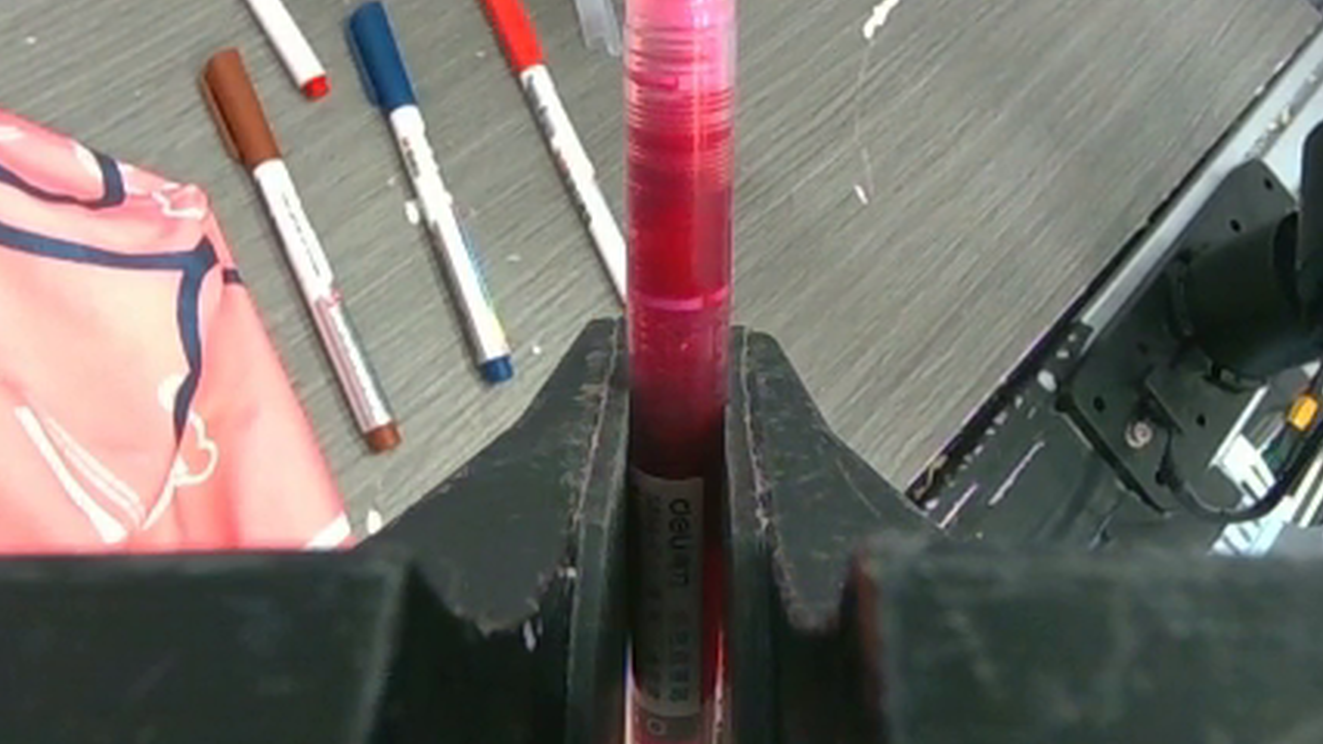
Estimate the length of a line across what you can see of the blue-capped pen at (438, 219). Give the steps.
Real size ≈ 13.9 cm
Opposite edges: (359, 6), (497, 378)
Size in pixels = sqrt((497 - 359)^2 + (378 - 6)^2) = 397 px
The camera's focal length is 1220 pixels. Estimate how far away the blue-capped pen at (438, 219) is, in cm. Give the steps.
Distance from the camera = focal length * real size / size in pixels = 1220 * 13.9 / 397 = 42.7 cm
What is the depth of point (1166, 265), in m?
0.553
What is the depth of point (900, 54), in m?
0.541
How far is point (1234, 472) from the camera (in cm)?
53.2
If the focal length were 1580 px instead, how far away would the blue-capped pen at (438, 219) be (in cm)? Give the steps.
Distance from the camera = focal length * real size / size in pixels = 1580 * 13.9 / 397 = 55.3 cm
